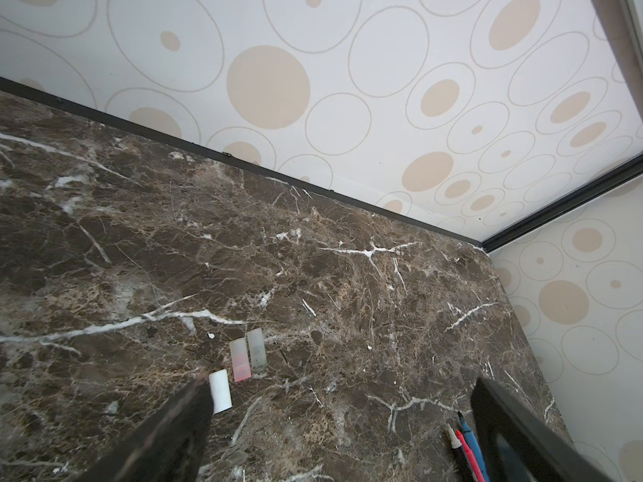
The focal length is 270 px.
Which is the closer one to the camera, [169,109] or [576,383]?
[169,109]

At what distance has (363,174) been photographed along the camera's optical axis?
0.513m

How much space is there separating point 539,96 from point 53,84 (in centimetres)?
65.3

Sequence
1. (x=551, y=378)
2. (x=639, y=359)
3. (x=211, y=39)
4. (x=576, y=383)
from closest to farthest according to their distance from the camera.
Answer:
(x=211, y=39), (x=639, y=359), (x=576, y=383), (x=551, y=378)

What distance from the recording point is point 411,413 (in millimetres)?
360

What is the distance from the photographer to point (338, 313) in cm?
37.2

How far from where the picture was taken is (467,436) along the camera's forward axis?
0.381 metres

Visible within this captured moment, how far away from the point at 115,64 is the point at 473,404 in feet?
1.392

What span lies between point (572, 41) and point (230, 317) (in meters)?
0.553

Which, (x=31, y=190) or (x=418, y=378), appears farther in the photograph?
(x=418, y=378)

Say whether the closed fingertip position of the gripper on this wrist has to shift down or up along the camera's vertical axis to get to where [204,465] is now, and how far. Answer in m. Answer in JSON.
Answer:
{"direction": "down", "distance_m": 0.122}

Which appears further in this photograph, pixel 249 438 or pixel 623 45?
pixel 623 45

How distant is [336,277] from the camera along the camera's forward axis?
0.400m

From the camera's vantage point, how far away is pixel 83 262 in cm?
25.2

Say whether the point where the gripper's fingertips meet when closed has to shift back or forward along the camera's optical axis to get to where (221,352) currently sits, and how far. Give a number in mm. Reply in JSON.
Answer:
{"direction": "forward", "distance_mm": 181}

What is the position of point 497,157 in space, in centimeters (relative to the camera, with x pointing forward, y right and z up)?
(51.6, 35.5, 15.8)

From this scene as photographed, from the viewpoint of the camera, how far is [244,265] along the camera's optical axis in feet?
1.089

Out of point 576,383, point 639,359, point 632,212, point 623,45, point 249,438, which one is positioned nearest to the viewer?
point 249,438

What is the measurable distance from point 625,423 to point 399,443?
1.994 ft

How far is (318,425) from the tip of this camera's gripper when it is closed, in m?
0.237

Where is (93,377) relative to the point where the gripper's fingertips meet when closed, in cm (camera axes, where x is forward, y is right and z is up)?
(12.7, -18.2, -4.7)

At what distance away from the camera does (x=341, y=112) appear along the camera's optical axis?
15.71 inches

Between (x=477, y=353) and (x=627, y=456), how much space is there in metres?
0.411

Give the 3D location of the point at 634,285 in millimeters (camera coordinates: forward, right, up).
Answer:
(547, 700, -93)

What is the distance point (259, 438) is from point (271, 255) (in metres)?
0.185

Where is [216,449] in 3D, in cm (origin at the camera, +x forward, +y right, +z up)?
(23.9, -8.9, -16.7)

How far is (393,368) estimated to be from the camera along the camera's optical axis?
1.240 ft
